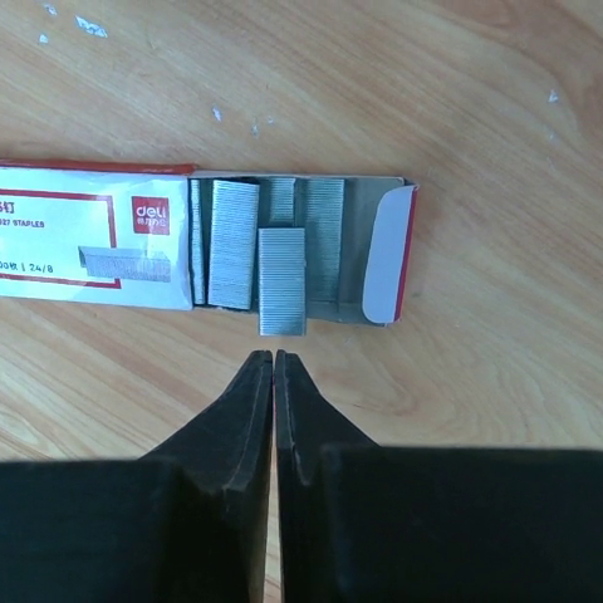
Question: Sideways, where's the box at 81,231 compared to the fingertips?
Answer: left by 4.6 cm

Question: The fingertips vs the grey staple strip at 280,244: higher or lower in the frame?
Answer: lower

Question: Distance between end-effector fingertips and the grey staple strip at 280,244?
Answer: 3.4 cm

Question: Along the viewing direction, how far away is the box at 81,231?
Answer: 14.6 cm

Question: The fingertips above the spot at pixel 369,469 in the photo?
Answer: yes

